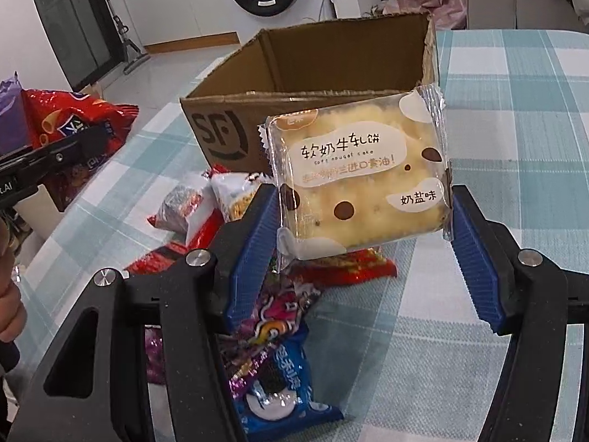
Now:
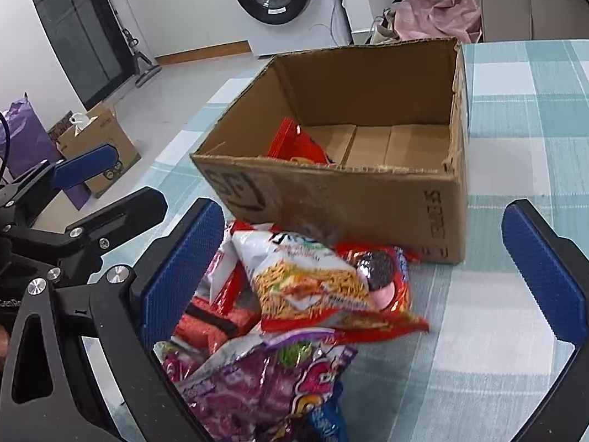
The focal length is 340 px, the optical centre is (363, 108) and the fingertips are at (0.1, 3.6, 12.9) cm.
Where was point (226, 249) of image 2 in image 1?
[205, 194]
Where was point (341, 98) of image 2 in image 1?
[321, 67]
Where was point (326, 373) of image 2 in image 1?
[292, 303]
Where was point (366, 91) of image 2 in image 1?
[344, 61]
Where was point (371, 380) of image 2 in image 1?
[337, 326]
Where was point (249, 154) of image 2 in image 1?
[238, 93]
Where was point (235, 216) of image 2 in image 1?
[216, 163]
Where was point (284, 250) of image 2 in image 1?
[259, 184]
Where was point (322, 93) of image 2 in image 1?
[303, 62]
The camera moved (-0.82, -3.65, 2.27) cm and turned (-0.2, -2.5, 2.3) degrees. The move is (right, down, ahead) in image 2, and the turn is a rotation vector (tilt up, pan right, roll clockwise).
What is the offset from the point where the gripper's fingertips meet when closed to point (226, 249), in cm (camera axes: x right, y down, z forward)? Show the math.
Match in image 1: (205, 194)
Lens distortion: too large to triangulate
Depth by eye ≈ 23.6 cm
Right of the camera ≈ -10.8 cm
Down from the camera ≈ 11.1 cm
From the fingertips = (right, down, depth) - fingertips = (-10.8, 11.1, 23.6) - (0.1, 3.6, 12.9) = (-10.9, 7.5, 10.7) cm
Between the fingers? no
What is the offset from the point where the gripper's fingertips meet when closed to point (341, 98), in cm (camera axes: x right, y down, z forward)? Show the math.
Match in image 1: (321, 67)
Lens distortion: small
Without the rotation = (321, 67) rotated by (0.2, 2.5, -2.3) degrees = (334, 67)
Disparity in y = 67 - 98 = -31 px
Pixels from centre = 67 - 108 = -41 px
Depth = (focal length · move down - pixels from centre · move ahead) / disparity = (340 · (-3.65) - (-41) · 2.27) / (-31) = (-1241 - (-93.07)) / (-31) = -1147.93 / (-31) = 37.0 cm
Right of the camera = (x - centre x) · depth / focal length = (341 - 363) · 37.0 / 340 = -2.4 cm
Down from the camera = (y - centre y) · depth / focal length = (98 - 108) · 37.0 / 340 = -1.1 cm
From the fingertips = (right, down, depth) - fingertips = (-2.4, -1.1, 37.0) - (0.1, 3.6, 12.9) = (-2.5, -4.7, 24.1) cm
Between the fingers? no
